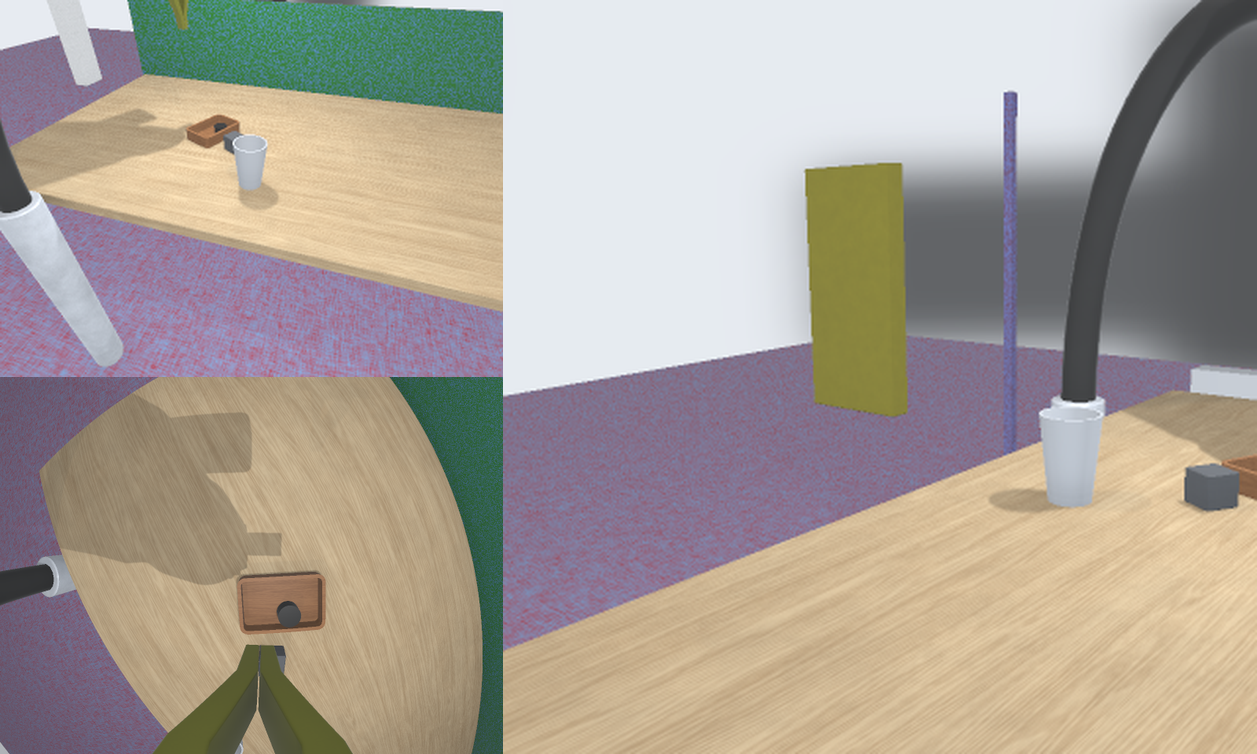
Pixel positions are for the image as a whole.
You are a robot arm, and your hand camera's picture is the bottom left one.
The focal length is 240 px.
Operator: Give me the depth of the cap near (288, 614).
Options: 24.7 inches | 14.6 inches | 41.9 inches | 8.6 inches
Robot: 14.6 inches
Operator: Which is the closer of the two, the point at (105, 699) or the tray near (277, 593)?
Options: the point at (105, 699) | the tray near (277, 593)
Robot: the tray near (277, 593)
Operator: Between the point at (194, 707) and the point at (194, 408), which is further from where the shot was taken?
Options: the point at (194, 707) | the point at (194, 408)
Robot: the point at (194, 707)
